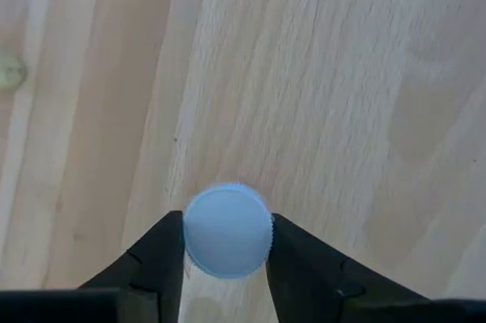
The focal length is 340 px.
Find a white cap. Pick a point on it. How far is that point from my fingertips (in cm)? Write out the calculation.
Where the fingertips would meet: pixel (229, 231), depth ≈ 11.0 cm
White cap: pixel (228, 220), depth ≈ 9.5 cm
Forward = object depth - fingertip depth = 9.5 - 11.0 = -1.5 cm
Right of the fingertips ≈ -0.1 cm
Down from the fingertips ≈ -0.6 cm
Distance = sqrt(forward^2 + right^2 + down^2) = sqrt((-1.5)^2 + (-0.1)^2 + (-0.6)^2) = 1.6 cm
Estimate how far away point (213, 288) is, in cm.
16.0
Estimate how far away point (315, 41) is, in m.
0.144
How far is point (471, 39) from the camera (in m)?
0.134
